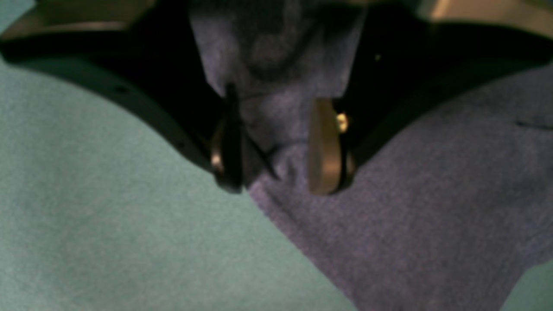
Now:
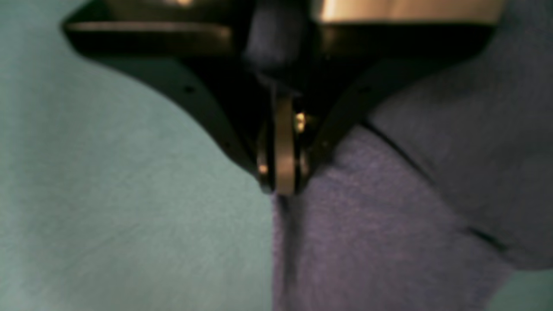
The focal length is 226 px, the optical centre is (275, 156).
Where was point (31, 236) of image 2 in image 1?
[20, 202]
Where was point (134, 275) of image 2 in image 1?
[143, 232]
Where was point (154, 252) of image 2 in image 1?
[162, 202]
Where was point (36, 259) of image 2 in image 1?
[27, 230]
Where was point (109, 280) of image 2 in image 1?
[115, 243]
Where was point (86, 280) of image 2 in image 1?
[87, 247]
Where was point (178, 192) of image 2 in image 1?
hidden
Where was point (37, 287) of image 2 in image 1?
[32, 266]
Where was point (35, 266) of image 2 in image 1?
[27, 239]
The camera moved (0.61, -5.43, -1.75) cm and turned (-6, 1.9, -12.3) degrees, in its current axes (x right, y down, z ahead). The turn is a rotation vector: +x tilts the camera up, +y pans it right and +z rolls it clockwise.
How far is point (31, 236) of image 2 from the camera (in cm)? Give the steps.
In image 1: (20, 202)
Lens distortion: small
With the camera's turn undone = (20, 202) rotated by (6, -1.9, 12.3) degrees = (2, 121)
Disparity in y = 121 - 236 = -115 px
Pixels from centre = 121 - 156 = -35 px
Depth = (focal length * move down - pixels from centre * move ahead) / disparity = (226 * (-5.43) - (-35) * (-1.75)) / (-115) = (-1227.18 - 61.25) / (-115) = -1288.43 / (-115) = 11.2 cm
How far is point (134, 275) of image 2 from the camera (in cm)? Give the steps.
In image 1: (143, 232)
Lens distortion: small
With the camera's turn undone = (143, 232) rotated by (6, -1.9, 12.3) degrees = (125, 178)
Disparity in y = 178 - 275 = -97 px
Pixels from centre = 178 - 156 = 22 px
Depth = (focal length * move down - pixels from centre * move ahead) / disparity = (226 * (-5.43) - 22 * (-1.75)) / (-97) = (-1227.18 - (-38.5)) / (-97) = -1188.68 / (-97) = 12.3 cm
